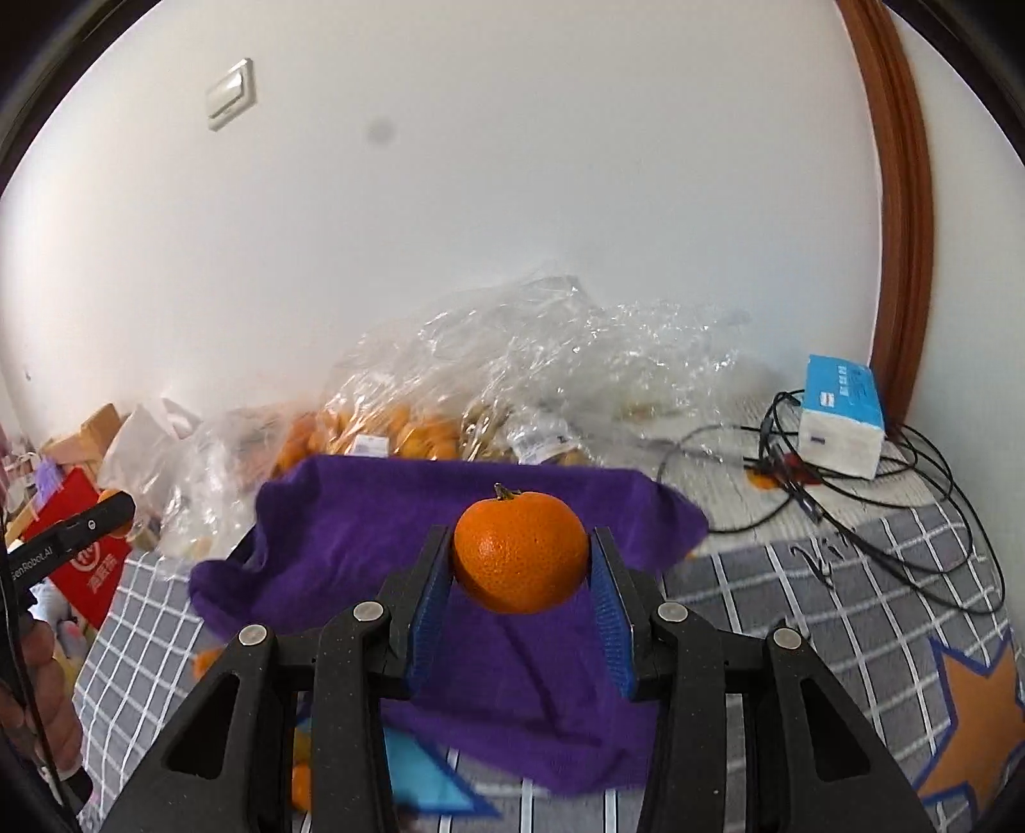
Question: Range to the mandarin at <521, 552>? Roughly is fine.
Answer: 10 centimetres

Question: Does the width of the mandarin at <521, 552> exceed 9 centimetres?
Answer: no

